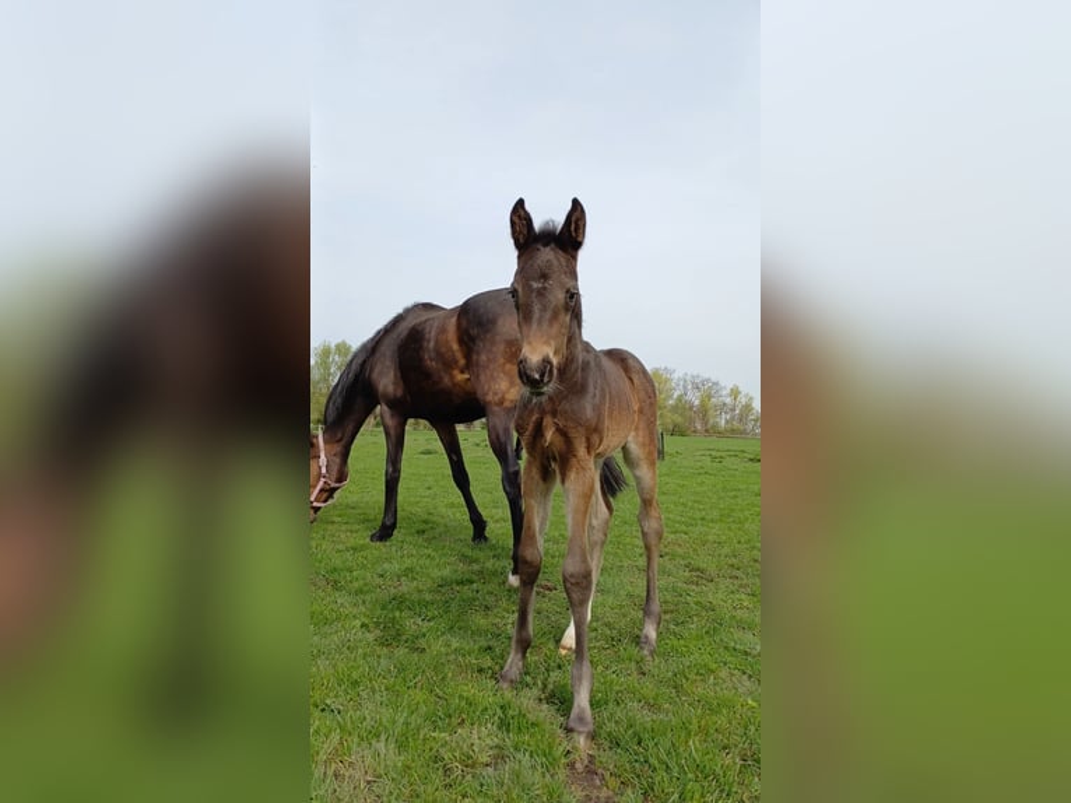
(1) Could you tell me whether the brown horse at [575, 442] would fit into a gap 2 ft wide? Yes or no?
Solution: Yes
(2) Looking at this photo, what's the depth of the brown horse at [575, 442], in feet? Round it.
Solution: 5
(3) Actual length of the brown horse at [575, 442], please. (in feet) Round it.
Solution: 4
